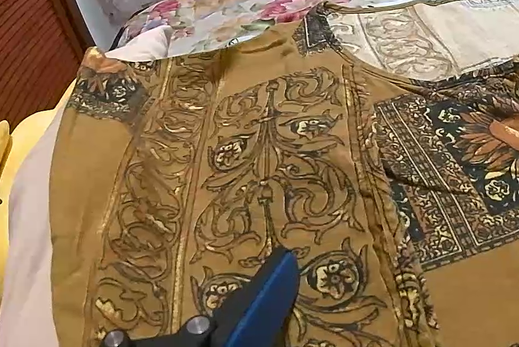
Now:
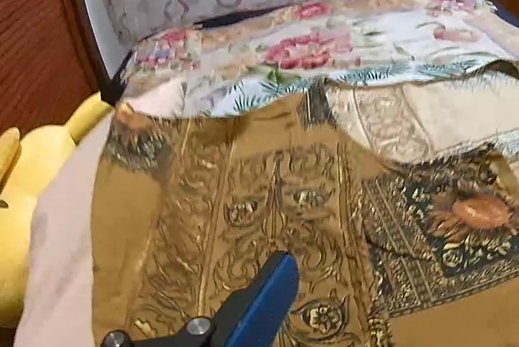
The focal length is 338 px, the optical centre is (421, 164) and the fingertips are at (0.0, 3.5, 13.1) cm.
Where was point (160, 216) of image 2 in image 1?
[128, 165]
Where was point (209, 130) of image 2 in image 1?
[193, 69]
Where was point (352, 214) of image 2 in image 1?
[365, 142]
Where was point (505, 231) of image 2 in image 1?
out of view
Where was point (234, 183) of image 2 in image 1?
[221, 122]
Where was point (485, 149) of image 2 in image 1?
out of view
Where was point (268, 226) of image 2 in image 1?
[261, 166]
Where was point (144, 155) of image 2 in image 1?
[114, 100]
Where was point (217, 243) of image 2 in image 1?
[200, 195]
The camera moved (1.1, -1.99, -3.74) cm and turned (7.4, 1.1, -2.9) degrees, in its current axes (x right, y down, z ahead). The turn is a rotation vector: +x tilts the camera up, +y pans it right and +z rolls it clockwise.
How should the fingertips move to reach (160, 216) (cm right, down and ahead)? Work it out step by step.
Match in image 1: (128, 165)
Lens distortion: too large to triangulate
Depth ≈ 14.5 cm
Right of the camera ≈ -14.6 cm
Down from the camera ≈ 2.9 cm
From the fingertips = (right, down, depth) − fingertips = (-14.6, 2.9, 14.5) − (0.0, 3.5, 13.1) = (-14.6, -0.6, 1.4) cm
Between the fingers? no
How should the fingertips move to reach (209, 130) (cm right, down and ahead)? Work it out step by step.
Match in image 1: (193, 69)
Lens distortion: too large to triangulate
Depth ≈ 21.2 cm
Right of the camera ≈ -15.5 cm
Down from the camera ≈ -2.4 cm
From the fingertips = (right, down, depth) − fingertips = (-15.5, -2.4, 21.2) − (0.0, 3.5, 13.1) = (-15.5, -5.9, 8.1) cm
Between the fingers? no
